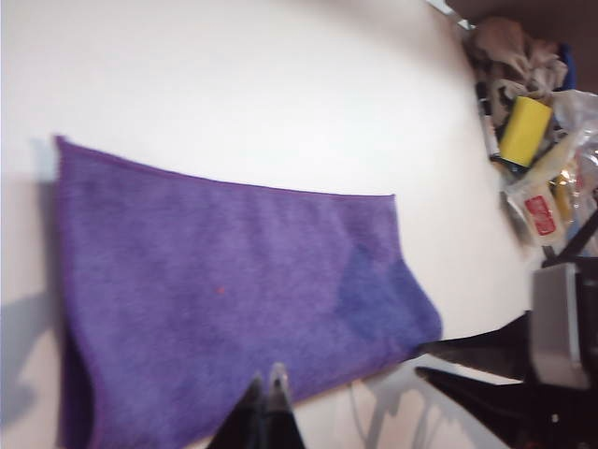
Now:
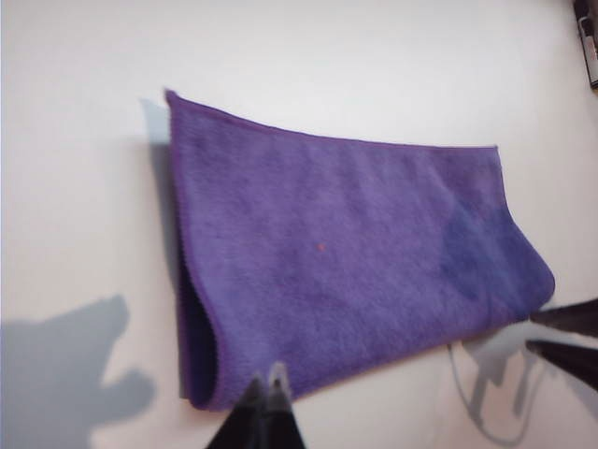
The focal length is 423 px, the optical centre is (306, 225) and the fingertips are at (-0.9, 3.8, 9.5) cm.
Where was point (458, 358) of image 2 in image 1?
[357, 395]
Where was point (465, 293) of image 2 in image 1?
[356, 331]
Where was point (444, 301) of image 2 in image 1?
[336, 340]
